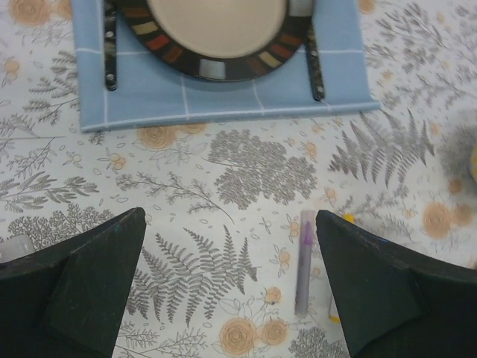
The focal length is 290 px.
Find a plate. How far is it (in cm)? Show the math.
Pixel: (216, 40)
Edges: (139, 40), (304, 40)
Apparent span = 304 - 139 = 165 px
Real span ≈ 17.9 cm
Distance = focal length × real span / apparent span = 290 × 17.9 / 165 = 31.5 cm
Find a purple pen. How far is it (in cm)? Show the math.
Pixel: (307, 227)
Edges: (301, 315), (308, 211)
Apparent span = √((308 - 301)² + (315 - 211)²) = 104 px
Real span ≈ 11.6 cm
Distance = focal length × real span / apparent span = 290 × 11.6 / 104 = 32.3 cm
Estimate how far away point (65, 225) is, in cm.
28.9
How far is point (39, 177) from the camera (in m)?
0.289
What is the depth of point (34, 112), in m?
0.294
